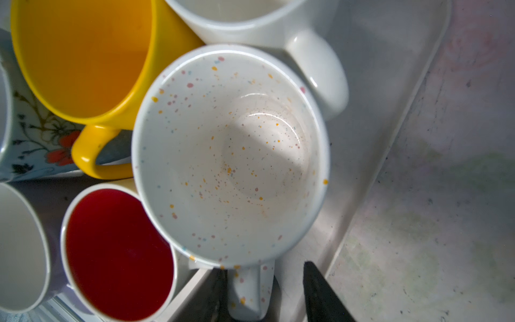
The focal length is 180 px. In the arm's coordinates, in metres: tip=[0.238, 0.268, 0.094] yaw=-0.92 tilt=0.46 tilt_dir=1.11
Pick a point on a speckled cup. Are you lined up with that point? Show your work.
Speckled cup: pixel (249, 134)
Where the gripper would land: (259, 272)
Offset right in the image: about -0.020 m
Offset up in the image: about 0.073 m
Image right, in the arm's axes = (cos(yaw), sin(yaw)) = (cos(-0.92), sin(-0.92)) = (0.606, -0.796)
Image up, in the arm's axes = (-sin(yaw), cos(yaw)) = (0.796, 0.606)
Move = offset right * image right + offset up * image up = -0.020 * (0.606, -0.796) + 0.073 * (0.796, 0.606) = (0.046, 0.060) m
Target = tip + move = (0.238, 0.268) + (0.046, 0.060) = (0.284, 0.328) m
Distance to move = sqrt(0.046^2 + 0.060^2) = 0.076 m
Lined up (within 0.02 m)? 0.076 >= 0.02, so no
